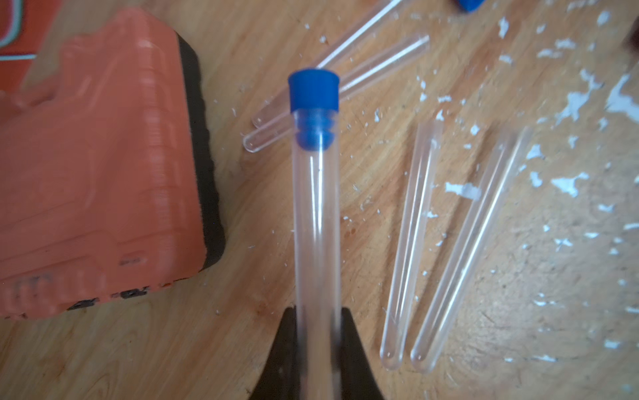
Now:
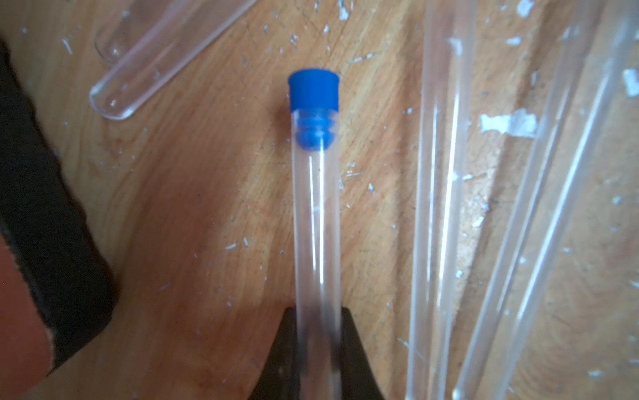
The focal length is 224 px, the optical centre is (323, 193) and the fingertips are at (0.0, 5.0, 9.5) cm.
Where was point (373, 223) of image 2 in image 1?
[377, 232]
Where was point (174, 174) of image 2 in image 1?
[272, 184]
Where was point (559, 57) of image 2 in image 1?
[490, 157]
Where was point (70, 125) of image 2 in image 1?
[224, 150]
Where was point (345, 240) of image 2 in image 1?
[359, 239]
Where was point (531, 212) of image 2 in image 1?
[467, 242]
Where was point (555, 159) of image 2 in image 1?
[485, 214]
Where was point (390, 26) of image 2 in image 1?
[400, 128]
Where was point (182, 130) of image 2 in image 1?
[281, 162]
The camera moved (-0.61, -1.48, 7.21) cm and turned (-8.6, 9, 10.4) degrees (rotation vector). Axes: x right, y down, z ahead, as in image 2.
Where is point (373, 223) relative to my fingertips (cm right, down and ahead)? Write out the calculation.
In image 1: (377, 232)
Lens distortion: small, but non-square pixels can throw off triangulation
Estimated depth ≈ 9.2 cm
Right of the camera = (x − centre x) × depth / focal length = (373 − 323) × 9.2 / 224 = 2.1 cm
Down from the camera = (y − centre y) × depth / focal length = (223 − 193) × 9.2 / 224 = 1.2 cm
Offset = (right, down, depth) − fingertips = (2.1, 1.2, 9.2) − (0.0, 5.0, 9.5) = (2.1, -3.8, -0.3) cm
Is that point where the fingertips would close? no
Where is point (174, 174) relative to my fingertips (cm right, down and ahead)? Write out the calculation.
In image 1: (272, 184)
Lens distortion: small
With the camera's turn undone = (272, 184) rotated by (8.6, -9, -10.4) degrees = (228, 162)
Disparity in x = 228 − 174 = 54 px
Pixels from centre = 228 − 323 = -95 px
Depth = (focal length × move right − pixels from centre × move ahead) / disparity = (224 × (-0.61) − (-95) × 7.21) / 54 = (-136.64 − (-684.95)) / 54 = 548.31 / 54 = 10.2 cm
Right of the camera = (x − centre x) × depth / focal length = (174 − 323) × 10.2 / 224 = -6.8 cm
Down from the camera = (y − centre y) × depth / focal length = (174 − 193) × 10.2 / 224 = -0.9 cm
Offset = (right, down, depth) − fingertips = (-6.8, -0.9, 10.2) − (0.0, 5.0, 9.5) = (-6.8, -5.9, 0.7) cm
Is that point where the fingertips would close? no
